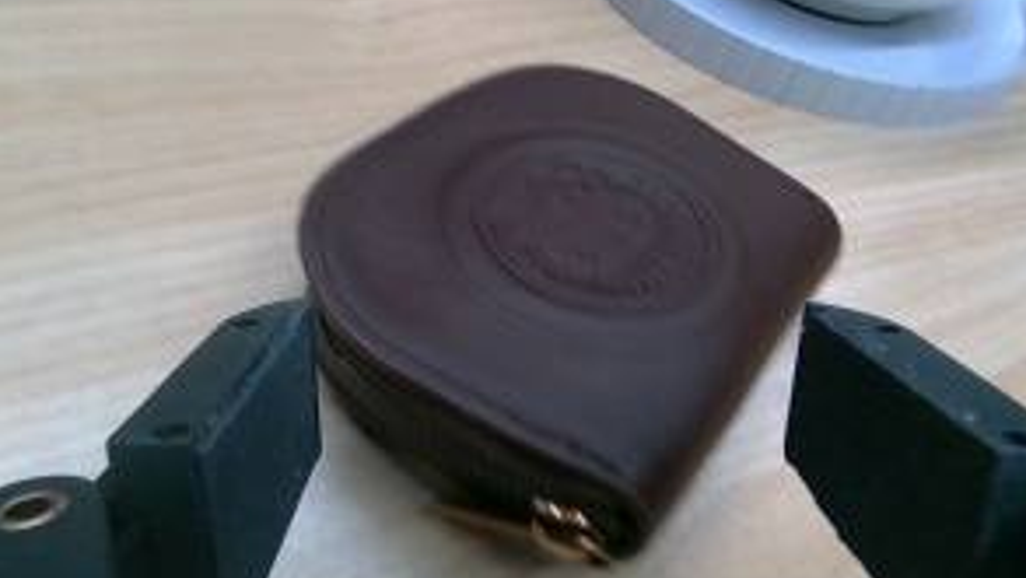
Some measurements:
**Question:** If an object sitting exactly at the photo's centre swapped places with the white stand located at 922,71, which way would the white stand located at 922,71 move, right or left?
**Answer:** left

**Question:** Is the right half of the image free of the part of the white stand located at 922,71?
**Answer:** no

